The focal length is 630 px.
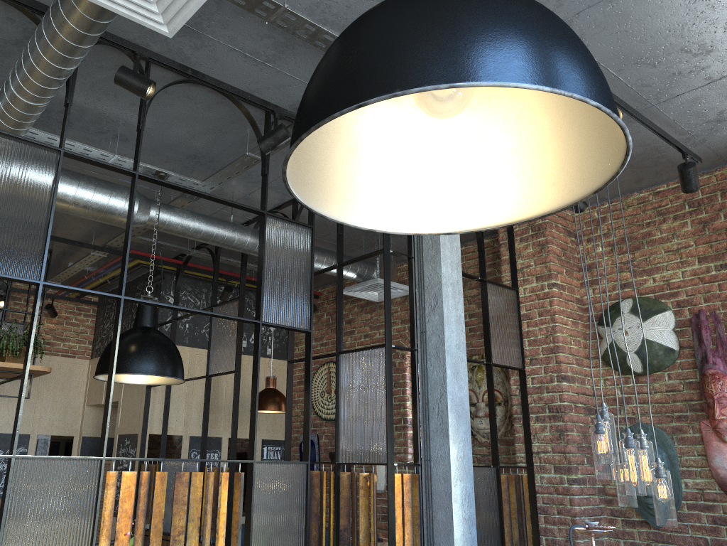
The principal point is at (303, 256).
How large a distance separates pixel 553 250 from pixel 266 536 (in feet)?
9.54

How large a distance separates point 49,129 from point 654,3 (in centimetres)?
328

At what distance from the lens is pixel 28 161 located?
8.55ft

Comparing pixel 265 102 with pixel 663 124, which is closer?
pixel 265 102

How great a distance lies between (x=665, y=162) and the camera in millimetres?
4065

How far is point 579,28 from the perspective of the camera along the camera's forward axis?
2.85 m

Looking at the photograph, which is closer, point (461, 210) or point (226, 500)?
point (461, 210)

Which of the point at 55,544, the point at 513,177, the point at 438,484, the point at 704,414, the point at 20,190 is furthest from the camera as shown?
the point at 704,414

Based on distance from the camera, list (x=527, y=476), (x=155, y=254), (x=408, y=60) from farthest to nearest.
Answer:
(x=155, y=254) > (x=527, y=476) > (x=408, y=60)

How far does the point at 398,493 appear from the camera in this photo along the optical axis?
348 cm

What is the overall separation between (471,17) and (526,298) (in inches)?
161

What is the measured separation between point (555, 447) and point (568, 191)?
360cm

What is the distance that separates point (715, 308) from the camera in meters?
3.94

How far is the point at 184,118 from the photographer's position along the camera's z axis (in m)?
3.67

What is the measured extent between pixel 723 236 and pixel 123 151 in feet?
12.8

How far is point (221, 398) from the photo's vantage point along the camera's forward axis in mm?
6572

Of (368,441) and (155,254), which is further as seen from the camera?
(155,254)

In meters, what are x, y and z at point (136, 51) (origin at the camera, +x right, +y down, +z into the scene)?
(-0.75, -0.91, 2.79)

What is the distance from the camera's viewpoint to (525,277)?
4660mm

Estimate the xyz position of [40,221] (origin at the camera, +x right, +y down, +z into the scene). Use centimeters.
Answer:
(-109, -15, 258)

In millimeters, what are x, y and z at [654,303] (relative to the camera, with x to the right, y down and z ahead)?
(2315, 306, 4136)

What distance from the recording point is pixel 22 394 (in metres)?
2.37

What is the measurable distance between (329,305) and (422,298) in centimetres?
315
